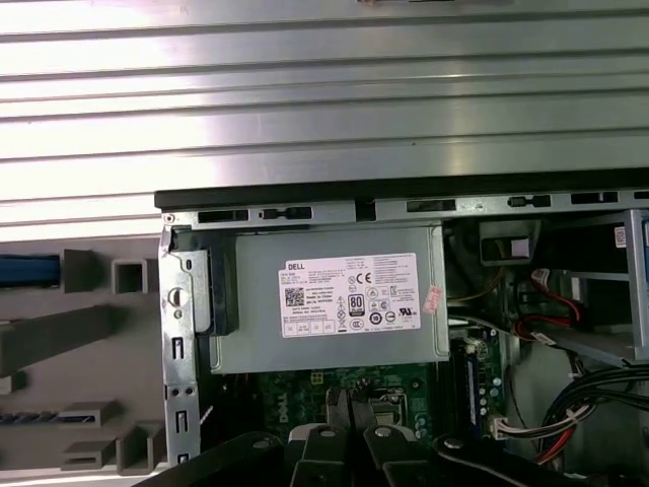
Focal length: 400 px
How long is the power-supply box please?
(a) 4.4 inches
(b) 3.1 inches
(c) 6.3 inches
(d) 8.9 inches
a

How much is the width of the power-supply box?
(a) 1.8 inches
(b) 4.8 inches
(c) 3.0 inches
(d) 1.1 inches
c

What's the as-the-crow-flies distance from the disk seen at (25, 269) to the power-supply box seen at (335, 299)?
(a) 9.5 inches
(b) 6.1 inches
a

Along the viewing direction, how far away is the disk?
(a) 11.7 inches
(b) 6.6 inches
a

